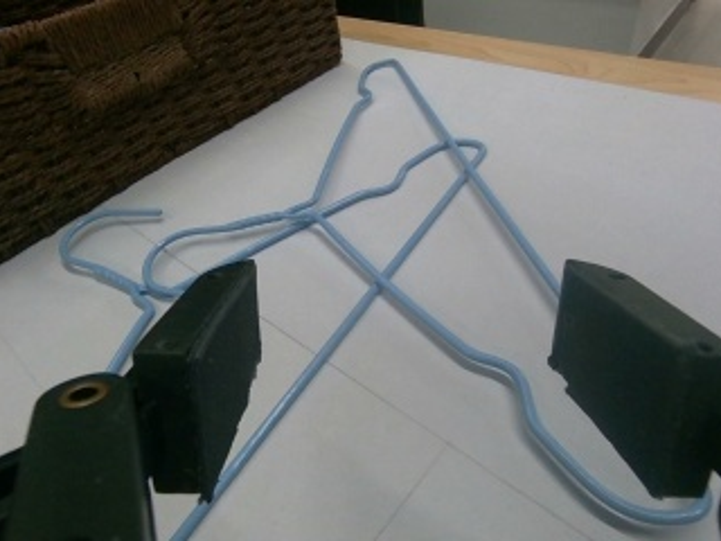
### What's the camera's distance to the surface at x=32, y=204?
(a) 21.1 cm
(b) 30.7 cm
(b) 30.7 cm

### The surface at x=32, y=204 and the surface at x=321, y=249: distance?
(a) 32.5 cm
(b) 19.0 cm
(b) 19.0 cm

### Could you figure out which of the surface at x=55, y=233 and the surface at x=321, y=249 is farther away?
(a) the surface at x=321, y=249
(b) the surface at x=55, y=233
(b) the surface at x=55, y=233

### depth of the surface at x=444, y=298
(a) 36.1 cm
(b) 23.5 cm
(b) 23.5 cm

